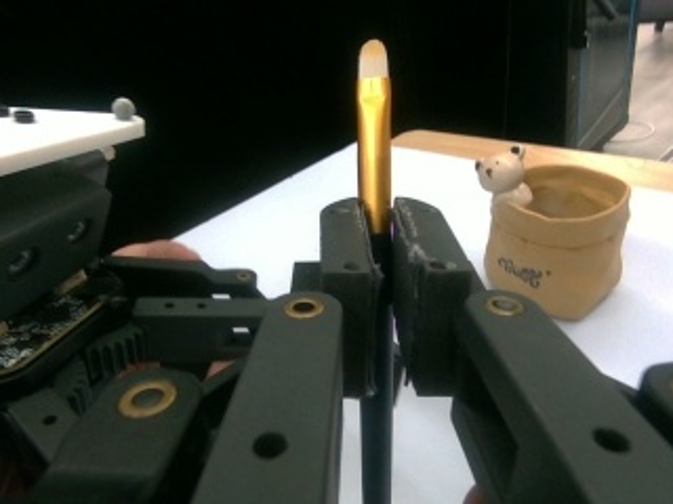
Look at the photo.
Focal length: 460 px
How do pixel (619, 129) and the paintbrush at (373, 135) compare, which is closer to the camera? the paintbrush at (373, 135)
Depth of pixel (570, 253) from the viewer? 25.7 cm
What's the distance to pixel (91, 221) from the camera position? 14.7 cm
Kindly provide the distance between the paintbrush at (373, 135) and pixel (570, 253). 20.2 cm
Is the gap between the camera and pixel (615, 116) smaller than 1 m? no
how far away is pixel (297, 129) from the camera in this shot 131.8 cm
